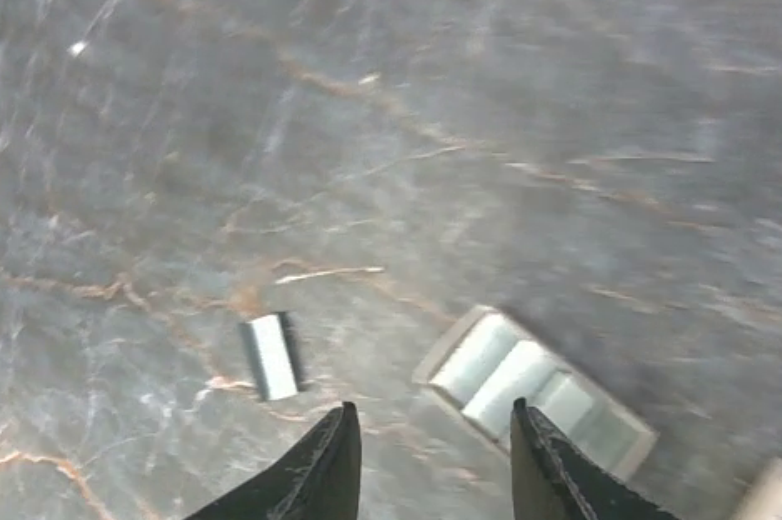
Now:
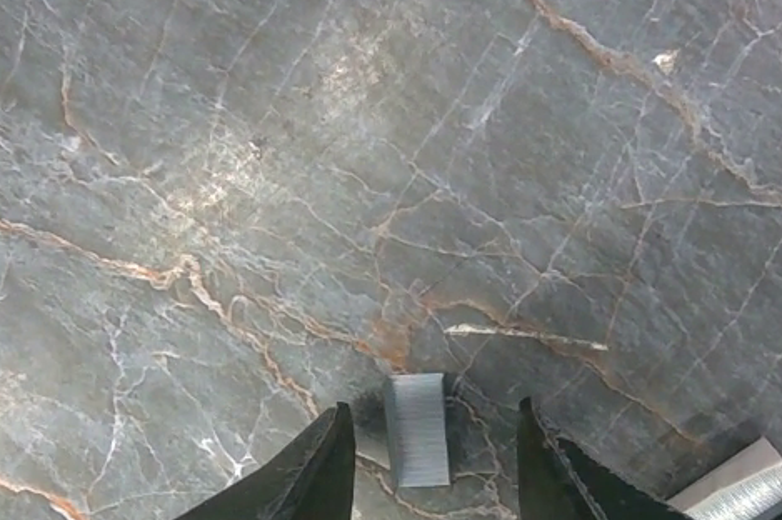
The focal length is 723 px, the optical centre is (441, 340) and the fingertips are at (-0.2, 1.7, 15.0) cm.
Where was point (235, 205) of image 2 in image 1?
[145, 234]
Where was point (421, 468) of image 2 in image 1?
[278, 384]
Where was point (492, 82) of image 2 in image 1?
[275, 121]
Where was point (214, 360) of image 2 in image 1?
[144, 338]
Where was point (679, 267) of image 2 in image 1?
[411, 203]
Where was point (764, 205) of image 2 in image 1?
[453, 149]
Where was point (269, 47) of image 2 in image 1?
[151, 136]
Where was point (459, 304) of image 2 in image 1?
[282, 263]
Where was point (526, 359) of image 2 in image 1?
[329, 289]
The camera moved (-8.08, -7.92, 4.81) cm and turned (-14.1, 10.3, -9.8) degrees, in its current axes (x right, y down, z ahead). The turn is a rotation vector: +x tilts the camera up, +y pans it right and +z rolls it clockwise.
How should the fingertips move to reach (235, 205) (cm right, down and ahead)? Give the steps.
Same point in image 1: (145, 234)
Lens distortion: small
With the camera's turn undone = (145, 234) rotated by (14.1, -10.3, 9.8) degrees = (-10, -52)
Shift in y = -52 − 205 = -257 px
Pixels from centre = -52 − 340 = -392 px
Depth = (focal length × move down − pixels from centre × move ahead) ÷ shift = (723 × (-7.92) − (-392) × 4.81) ÷ (-257) = (-5726.16 − (-1885.52)) ÷ (-257) = -3840.64 ÷ (-257) = 14.9 cm
Right of the camera = (x − centre x) × depth ÷ focal length = (235 − 441) × 14.9 ÷ 723 = -4.2 cm
Down from the camera = (y − centre y) × depth ÷ focal length = (205 − 340) × 14.9 ÷ 723 = -2.8 cm
Offset = (right, down, depth) − fingertips = (-4.2, -2.8, 14.9) − (-0.2, 1.7, 15.0) = (-4.0, -4.5, -0.1) cm
Would the fingertips close on that exact spot? no
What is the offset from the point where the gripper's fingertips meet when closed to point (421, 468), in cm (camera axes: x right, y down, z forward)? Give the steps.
Same point in image 1: (278, 384)
Lens distortion: small
With the camera's turn undone = (278, 384) rotated by (14.1, -10.3, 9.8) degrees = (139, 159)
Shift in y = 159 − 468 = -309 px
Pixels from centre = 159 − 340 = -181 px
Depth = (focal length × move down − pixels from centre × move ahead) ÷ shift = (723 × (-7.92) − (-181) × 4.81) ÷ (-309) = (-5726.16 − (-870.61)) ÷ (-309) = -4855.55 ÷ (-309) = 15.7 cm
Right of the camera = (x − centre x) × depth ÷ focal length = (421 − 441) × 15.7 ÷ 723 = -0.4 cm
Down from the camera = (y − centre y) × depth ÷ focal length = (468 − 340) × 15.7 ÷ 723 = 2.8 cm
Offset = (right, down, depth) − fingertips = (-0.4, 2.8, 15.7) − (-0.2, 1.7, 15.0) = (-0.2, 1.1, 0.7) cm
Would the fingertips close on that exact spot? maybe
